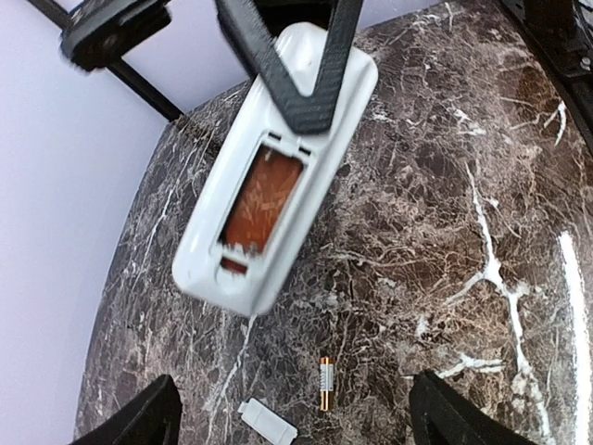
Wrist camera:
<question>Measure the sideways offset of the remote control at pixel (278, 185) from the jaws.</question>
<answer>left: 0.007m</answer>
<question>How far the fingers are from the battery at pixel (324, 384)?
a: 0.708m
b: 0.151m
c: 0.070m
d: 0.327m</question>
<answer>b</answer>
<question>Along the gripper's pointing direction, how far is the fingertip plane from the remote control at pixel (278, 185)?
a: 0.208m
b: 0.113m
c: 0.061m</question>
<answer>c</answer>
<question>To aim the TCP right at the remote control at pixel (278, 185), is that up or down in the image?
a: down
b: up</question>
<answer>b</answer>
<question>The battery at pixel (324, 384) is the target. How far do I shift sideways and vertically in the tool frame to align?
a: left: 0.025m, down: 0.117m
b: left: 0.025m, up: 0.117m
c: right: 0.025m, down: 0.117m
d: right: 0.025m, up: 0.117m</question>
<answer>c</answer>
